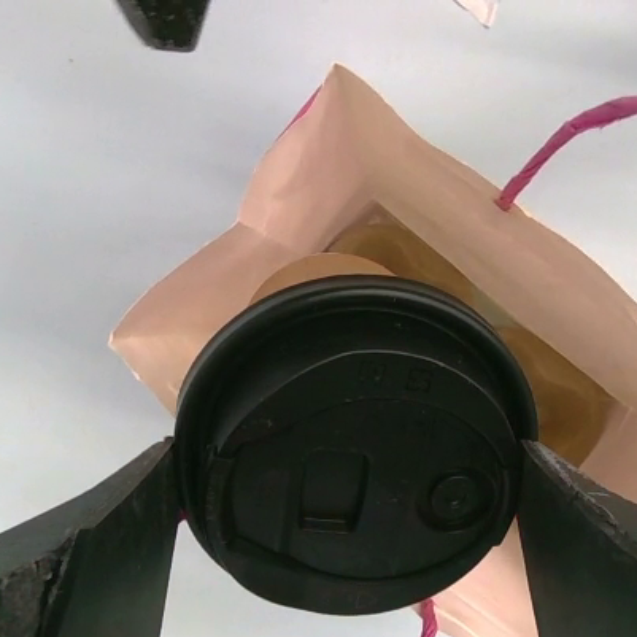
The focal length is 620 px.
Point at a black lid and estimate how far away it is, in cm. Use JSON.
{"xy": [356, 413], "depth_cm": 12.9}
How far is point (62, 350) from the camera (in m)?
0.469
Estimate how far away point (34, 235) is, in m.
0.469
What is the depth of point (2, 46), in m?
0.466
